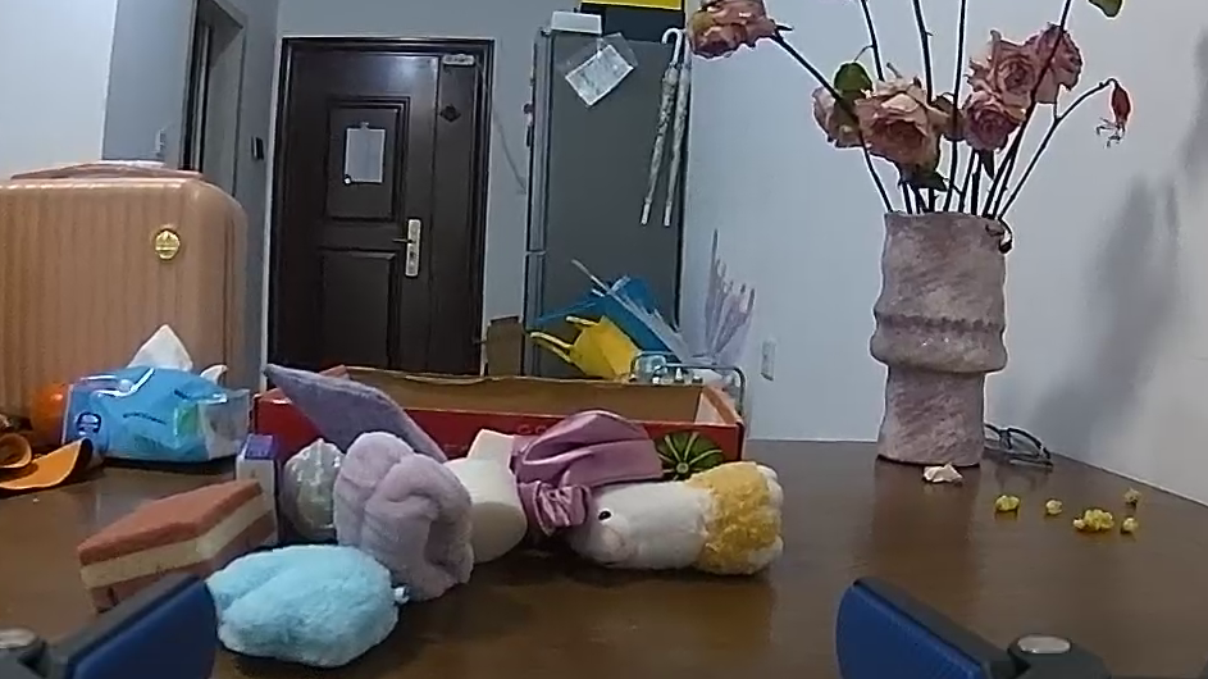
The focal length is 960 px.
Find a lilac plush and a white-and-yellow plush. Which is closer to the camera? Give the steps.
Lilac plush: at (409, 511), depth ≈ 40.9 cm
White-and-yellow plush: at (691, 520), depth ≈ 50.7 cm
Depths: 40.9 < 50.7
Closer to the camera: lilac plush
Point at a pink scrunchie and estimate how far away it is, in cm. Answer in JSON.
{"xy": [588, 466], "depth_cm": 53.0}
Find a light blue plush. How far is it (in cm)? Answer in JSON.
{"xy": [306, 604], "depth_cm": 36.7}
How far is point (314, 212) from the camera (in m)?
5.084
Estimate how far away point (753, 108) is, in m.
2.448
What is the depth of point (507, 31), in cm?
499.1
